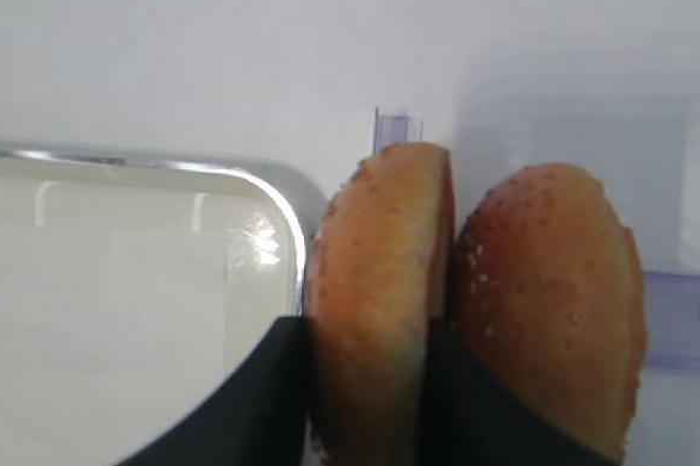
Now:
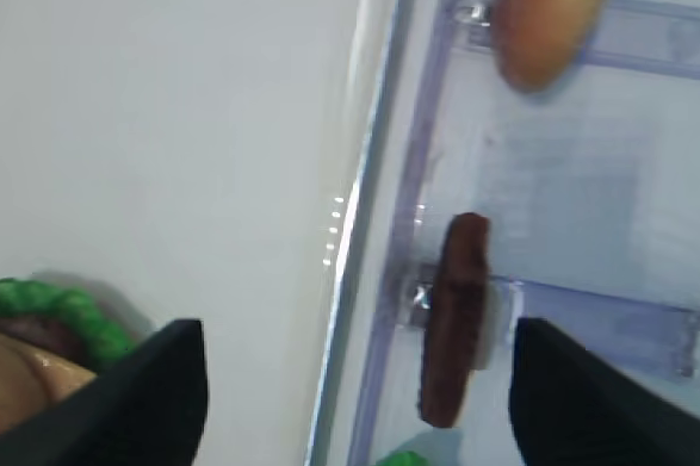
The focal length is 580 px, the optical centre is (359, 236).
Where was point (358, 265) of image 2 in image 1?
out of view
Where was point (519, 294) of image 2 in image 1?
out of view
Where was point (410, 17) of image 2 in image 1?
hidden
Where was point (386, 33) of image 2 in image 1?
hidden
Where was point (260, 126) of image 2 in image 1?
hidden
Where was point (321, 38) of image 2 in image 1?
[212, 340]
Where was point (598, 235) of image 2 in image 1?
out of view
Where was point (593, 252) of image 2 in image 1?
out of view
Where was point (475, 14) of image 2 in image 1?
hidden
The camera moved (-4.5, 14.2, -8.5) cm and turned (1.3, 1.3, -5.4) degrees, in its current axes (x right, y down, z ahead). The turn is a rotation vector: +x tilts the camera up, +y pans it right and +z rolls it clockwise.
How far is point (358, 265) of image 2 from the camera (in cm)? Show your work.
In image 1: out of view, so can't triangulate
Depth ≈ 31.1 cm
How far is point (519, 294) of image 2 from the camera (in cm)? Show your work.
In image 1: out of view, so can't triangulate
Depth ≈ 30.3 cm
